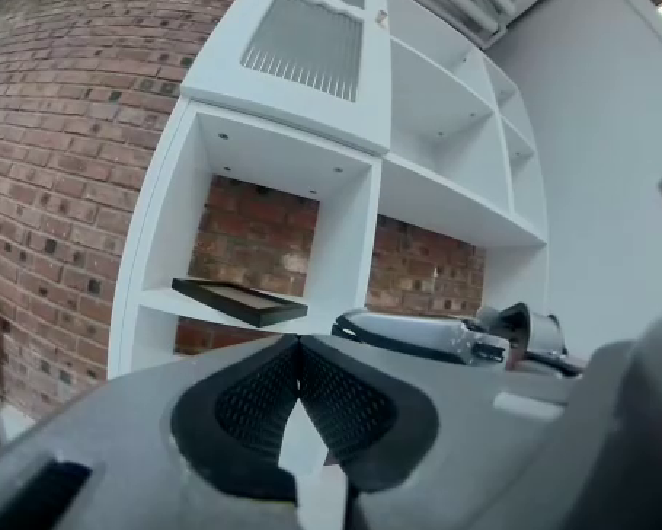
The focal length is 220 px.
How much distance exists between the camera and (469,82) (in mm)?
534

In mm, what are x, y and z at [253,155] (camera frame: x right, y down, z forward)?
(-121, -175, 308)

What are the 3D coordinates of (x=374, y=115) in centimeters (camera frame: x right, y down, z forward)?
(7.0, -21.4, 27.7)

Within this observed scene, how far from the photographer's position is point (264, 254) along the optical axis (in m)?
0.53

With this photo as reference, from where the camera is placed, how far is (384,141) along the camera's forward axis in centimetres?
28.2

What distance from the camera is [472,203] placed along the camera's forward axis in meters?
0.41

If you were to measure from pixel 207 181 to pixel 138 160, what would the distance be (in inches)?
10.23

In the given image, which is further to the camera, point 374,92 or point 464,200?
point 464,200

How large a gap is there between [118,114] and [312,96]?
0.59m

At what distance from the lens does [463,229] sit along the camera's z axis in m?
0.59

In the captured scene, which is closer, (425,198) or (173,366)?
(173,366)

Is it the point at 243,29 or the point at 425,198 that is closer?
the point at 243,29

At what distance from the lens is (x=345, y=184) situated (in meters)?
0.37

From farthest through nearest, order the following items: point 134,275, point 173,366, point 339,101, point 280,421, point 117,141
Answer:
point 117,141, point 339,101, point 134,275, point 280,421, point 173,366

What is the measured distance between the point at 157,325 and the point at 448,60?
1.11m

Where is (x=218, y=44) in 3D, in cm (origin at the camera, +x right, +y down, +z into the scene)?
(-14.5, -30.0, 18.5)

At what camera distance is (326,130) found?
10.09 inches

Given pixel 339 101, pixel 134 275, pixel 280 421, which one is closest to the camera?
pixel 280 421

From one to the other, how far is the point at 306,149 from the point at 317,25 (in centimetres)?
25.1

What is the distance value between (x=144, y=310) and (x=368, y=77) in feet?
1.51

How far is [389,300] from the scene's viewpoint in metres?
0.68

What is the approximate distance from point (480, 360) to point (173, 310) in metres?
0.27

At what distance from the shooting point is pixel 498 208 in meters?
0.43
